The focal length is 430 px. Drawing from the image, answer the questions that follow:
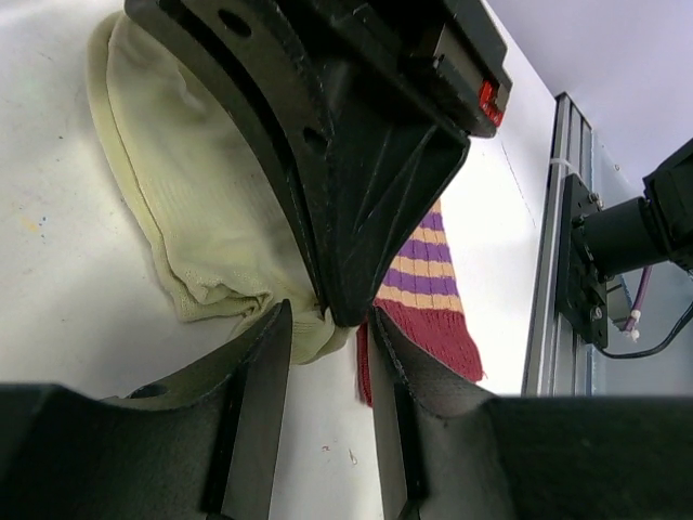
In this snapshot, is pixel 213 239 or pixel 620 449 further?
pixel 213 239

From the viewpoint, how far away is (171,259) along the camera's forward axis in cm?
14.9

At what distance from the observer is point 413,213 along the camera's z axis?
15.4cm

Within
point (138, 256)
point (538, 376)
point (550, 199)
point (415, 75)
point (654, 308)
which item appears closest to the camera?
point (415, 75)

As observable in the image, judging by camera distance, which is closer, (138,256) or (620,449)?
(620,449)

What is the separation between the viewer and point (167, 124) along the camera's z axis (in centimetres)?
16.6

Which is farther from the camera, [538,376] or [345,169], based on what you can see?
[538,376]

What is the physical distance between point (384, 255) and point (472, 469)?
11.9 centimetres

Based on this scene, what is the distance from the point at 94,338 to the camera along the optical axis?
0.441 feet

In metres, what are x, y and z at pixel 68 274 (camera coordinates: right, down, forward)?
(-0.089, 0.004, 0.136)

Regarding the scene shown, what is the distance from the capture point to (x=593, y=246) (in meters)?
0.388

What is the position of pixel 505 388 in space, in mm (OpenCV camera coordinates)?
(102, 80, 268)

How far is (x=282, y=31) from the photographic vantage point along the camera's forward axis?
0.082m

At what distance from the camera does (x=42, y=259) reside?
132mm

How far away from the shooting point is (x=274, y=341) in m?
0.114

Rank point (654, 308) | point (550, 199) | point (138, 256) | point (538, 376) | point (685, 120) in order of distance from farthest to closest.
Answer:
point (685, 120), point (654, 308), point (550, 199), point (538, 376), point (138, 256)

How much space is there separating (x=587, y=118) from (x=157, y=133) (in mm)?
635

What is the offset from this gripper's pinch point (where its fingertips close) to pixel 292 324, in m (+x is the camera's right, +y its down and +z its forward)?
(-0.014, 0.005, 0.010)

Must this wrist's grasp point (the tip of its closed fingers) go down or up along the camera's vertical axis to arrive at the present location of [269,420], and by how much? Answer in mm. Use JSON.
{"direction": "down", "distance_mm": 23}

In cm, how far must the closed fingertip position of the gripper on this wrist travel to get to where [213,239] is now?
5.2

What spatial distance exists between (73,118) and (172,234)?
0.185 ft

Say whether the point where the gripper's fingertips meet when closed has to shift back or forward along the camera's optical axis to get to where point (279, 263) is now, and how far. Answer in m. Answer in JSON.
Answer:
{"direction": "forward", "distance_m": 0.024}

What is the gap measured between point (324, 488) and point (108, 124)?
0.161m

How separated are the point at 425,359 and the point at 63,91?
0.159 m

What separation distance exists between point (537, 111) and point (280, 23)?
495 mm

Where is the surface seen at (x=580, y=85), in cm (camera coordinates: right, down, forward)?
(32.6, -24.5, 57.9)

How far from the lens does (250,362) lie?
0.091 meters
